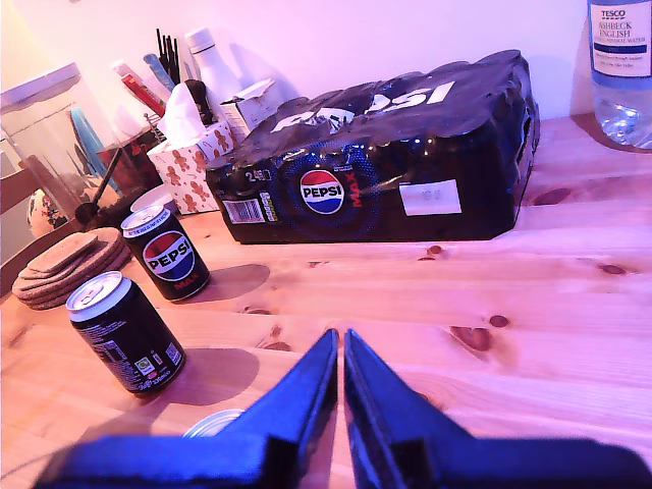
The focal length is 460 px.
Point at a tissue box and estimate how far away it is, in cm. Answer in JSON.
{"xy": [179, 165], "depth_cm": 77.4}
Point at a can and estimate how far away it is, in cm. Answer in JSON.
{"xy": [159, 243], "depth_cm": 54.8}
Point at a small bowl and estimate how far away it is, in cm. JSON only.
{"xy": [157, 196], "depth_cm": 91.5}
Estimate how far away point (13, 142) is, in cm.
87.4
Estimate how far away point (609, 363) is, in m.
0.322
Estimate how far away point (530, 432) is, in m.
0.302
